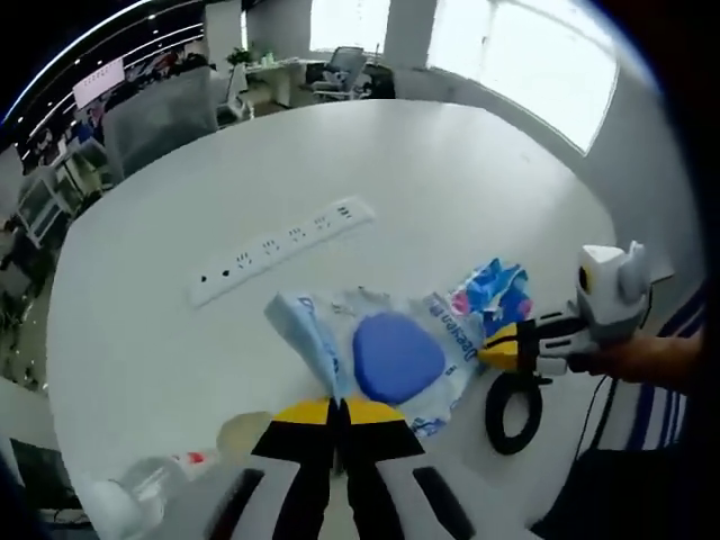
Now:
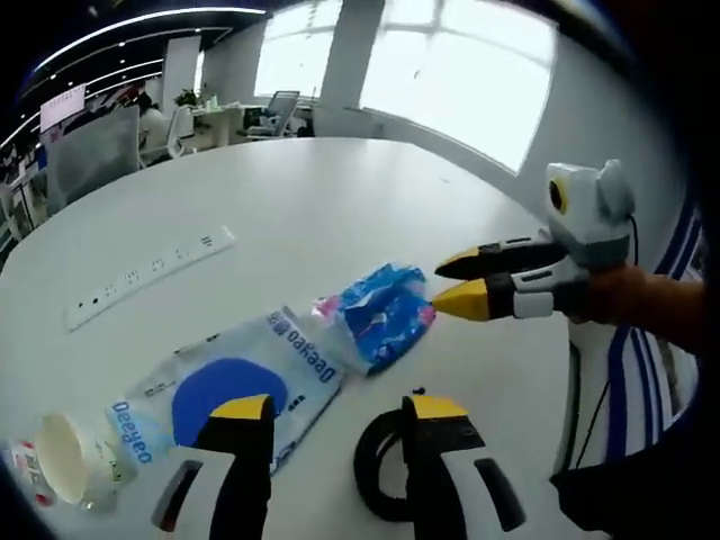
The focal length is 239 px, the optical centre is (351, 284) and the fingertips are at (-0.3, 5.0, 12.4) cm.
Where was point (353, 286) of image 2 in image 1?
[473, 280]
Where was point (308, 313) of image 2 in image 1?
[449, 304]
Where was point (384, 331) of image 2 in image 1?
[500, 322]
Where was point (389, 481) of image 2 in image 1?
[511, 421]
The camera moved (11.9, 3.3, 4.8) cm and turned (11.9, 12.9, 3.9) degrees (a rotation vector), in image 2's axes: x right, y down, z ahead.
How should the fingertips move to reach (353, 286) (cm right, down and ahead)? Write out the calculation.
Match in image 1: (473, 280)
Lens distortion: too large to triangulate
Depth by eye ≈ 29.3 cm
Right of the camera = (x - centre x) * depth / focal length = (353 - 351) * 29.3 / 239 = 0.2 cm
Down from the camera = (y - centre y) * depth / focal length = (286 - 284) * 29.3 / 239 = 0.2 cm
From the fingertips = (right, down, depth) - fingertips = (0.2, 0.2, 29.3) - (-0.3, 5.0, 12.4) = (0.5, -4.8, 16.9) cm
Between the fingers? no
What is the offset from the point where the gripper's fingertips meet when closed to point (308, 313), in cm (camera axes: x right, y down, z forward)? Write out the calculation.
Match in image 1: (449, 304)
Lens distortion: too large to triangulate
Depth by eye ≈ 26.4 cm
Right of the camera = (x - centre x) * depth / focal length = (308 - 351) * 26.4 / 239 = -4.7 cm
Down from the camera = (y - centre y) * depth / focal length = (313 - 284) * 26.4 / 239 = 3.2 cm
From the fingertips = (right, down, depth) - fingertips = (-4.7, 3.2, 26.4) - (-0.3, 5.0, 12.4) = (-4.4, -1.8, 14.0) cm
Between the fingers? no
